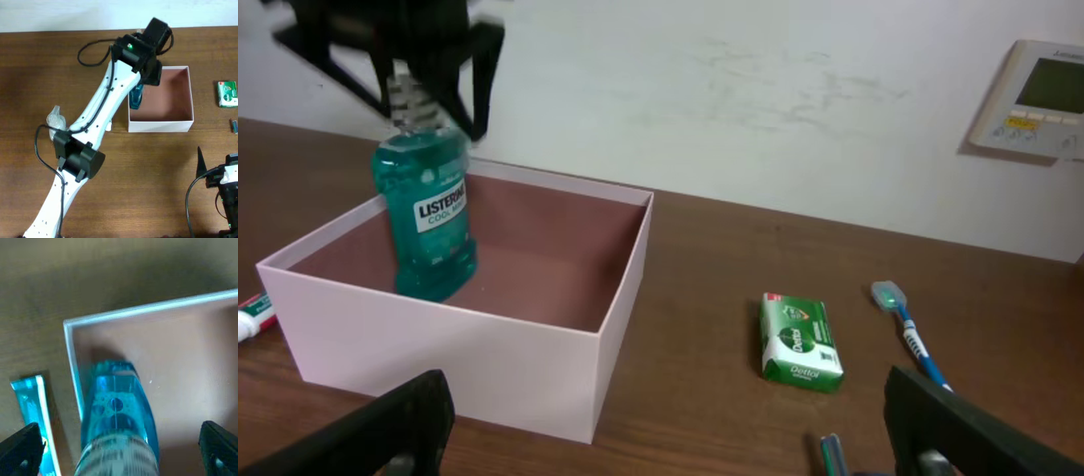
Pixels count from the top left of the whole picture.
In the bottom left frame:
* **the teal toothpaste tube at (32, 411) depth along approach from fingertips:** 10.8 cm.
* **L/R of the teal toothpaste tube at (32, 411) w.r.t. gripper:** Left.
